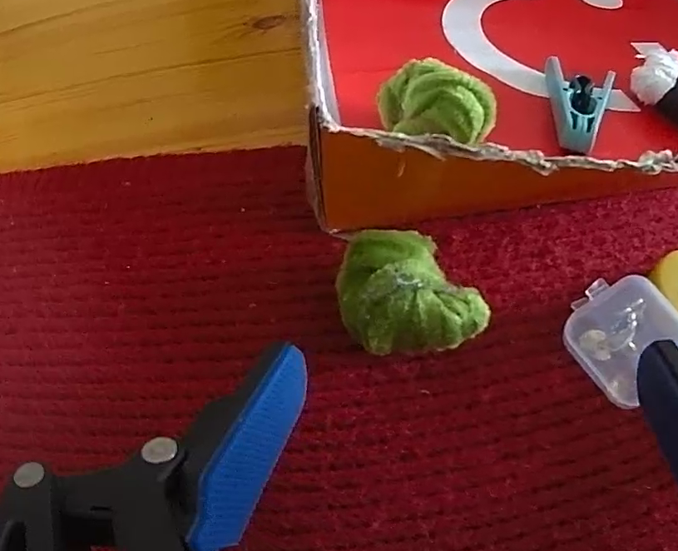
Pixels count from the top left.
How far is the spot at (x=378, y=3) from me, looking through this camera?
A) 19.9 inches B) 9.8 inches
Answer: B
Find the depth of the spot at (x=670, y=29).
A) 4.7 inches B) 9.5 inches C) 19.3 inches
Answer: B
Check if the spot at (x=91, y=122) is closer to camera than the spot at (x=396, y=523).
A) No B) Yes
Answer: A
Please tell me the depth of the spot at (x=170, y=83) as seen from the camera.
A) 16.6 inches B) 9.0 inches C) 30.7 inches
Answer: B
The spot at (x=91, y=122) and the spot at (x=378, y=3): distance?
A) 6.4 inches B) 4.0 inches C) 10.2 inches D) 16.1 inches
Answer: A
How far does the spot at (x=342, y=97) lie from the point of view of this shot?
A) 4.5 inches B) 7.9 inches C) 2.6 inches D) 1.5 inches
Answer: B
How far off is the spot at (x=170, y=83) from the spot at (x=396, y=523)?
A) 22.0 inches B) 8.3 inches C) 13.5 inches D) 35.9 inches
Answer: B
